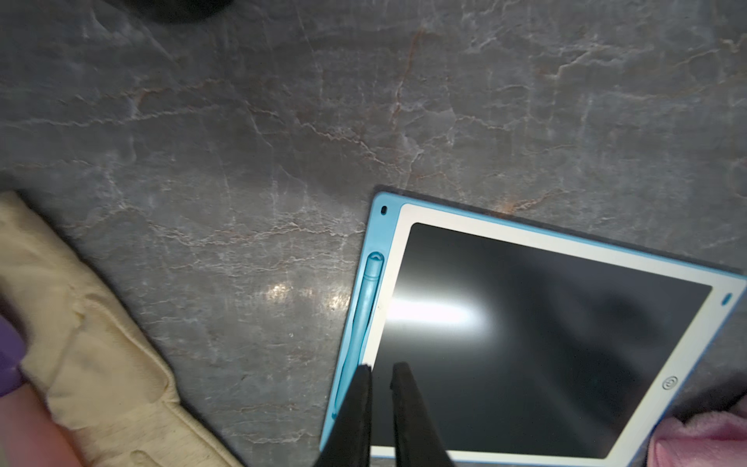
how much left or right till im lined up with the cloth seen at column 92, row 365
(Unit: centimetres)
Roughly 15.9 cm to the left for the cloth seen at column 92, row 365.
Under 30 cm from my fingertips to the blue tablet?
Yes.
What's the depth to the cloth seen at column 92, row 365 (centimetres)?
Maybe 14.7 cm.
